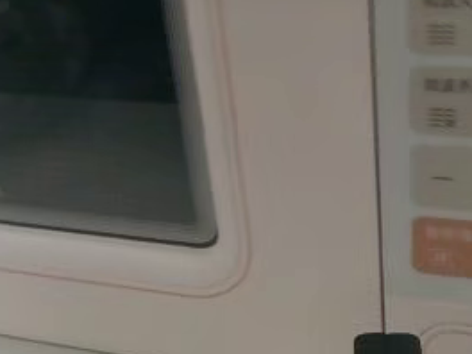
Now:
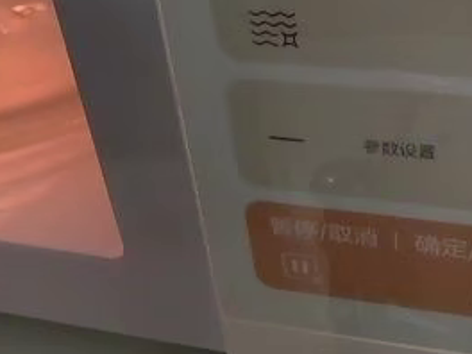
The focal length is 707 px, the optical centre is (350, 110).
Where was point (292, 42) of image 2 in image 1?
[450, 124]
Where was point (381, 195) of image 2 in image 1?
out of view
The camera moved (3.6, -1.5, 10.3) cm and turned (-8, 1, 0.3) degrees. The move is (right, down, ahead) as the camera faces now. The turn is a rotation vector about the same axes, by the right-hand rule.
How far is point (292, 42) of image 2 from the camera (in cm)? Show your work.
Match in image 1: (450, 124)
Lens distortion: small
With the camera's turn undone = (450, 124) rotated by (8, -1, -0.3) degrees = (438, 24)
Parallax in x = 438 − 292 = 146 px
Pixels from centre = 438 − 350 = 88 px
Depth = (focal length × move right − pixels from centre × move ahead) / parallax = (707 × 3.6 − 88 × 10.3) / 146 = (2545.2 − 906.4) / 146 = 1638.8 / 146 = 11.2 cm
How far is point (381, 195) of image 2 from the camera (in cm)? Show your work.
Match in image 1: out of view, so can't triangulate
Depth by eye ≈ 12.7 cm
